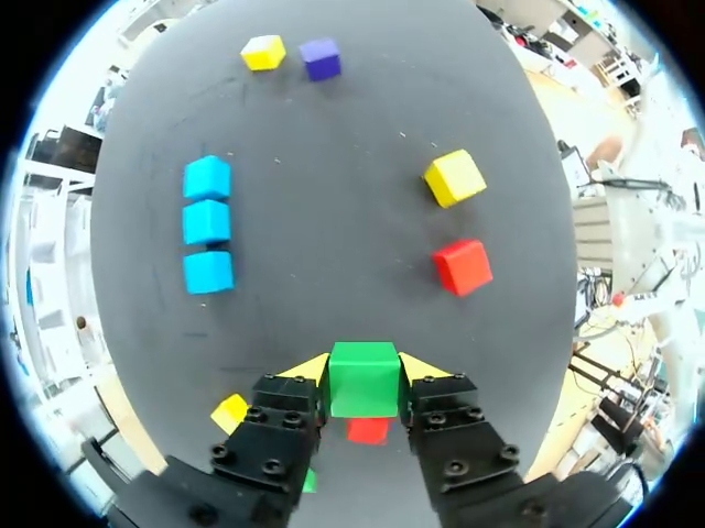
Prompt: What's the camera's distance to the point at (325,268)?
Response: 17.6 centimetres

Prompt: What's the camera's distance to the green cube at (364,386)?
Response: 9.5 centimetres

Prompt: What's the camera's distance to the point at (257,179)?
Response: 17.0 centimetres

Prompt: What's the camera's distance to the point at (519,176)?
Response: 17.3 centimetres

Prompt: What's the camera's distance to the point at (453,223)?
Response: 17.6 centimetres

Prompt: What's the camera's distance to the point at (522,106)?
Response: 16.7 centimetres

